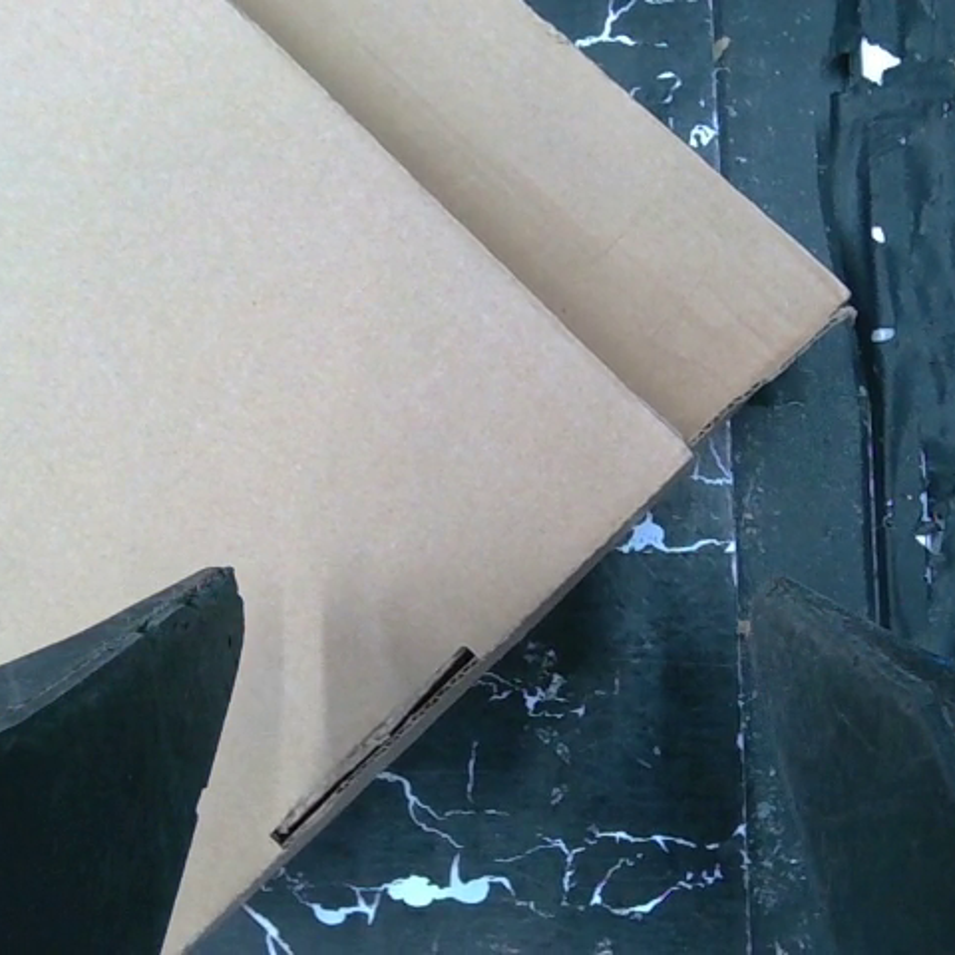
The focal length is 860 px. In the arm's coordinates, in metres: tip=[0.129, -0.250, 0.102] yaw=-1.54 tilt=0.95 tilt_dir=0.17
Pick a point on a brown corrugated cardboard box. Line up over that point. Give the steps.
Brown corrugated cardboard box: at (128, 317)
Where the gripper would land: (518, 581)
Gap right in the picture ~ -0.089 m
Gap up in the picture ~ 0.058 m
Picture right, in the arm's axes = (cos(yaw), sin(yaw)) = (cos(-1.54), sin(-1.54)) = (0.031, -1.000)
Picture up, in the arm's axes = (-sin(yaw), cos(yaw)) = (1.000, 0.031)
Move = gap right * picture right + gap up * picture up = -0.089 * (0.031, -1.000) + 0.058 * (1.000, 0.031) = (0.055, 0.091) m
Target = tip + move = (0.129, -0.250) + (0.055, 0.091) = (0.184, -0.159) m
Distance to move = sqrt(0.055**2 + 0.091**2) = 0.106 m
Lined up to begin with (within 0.02 m)? 0.106 >= 0.02, so no
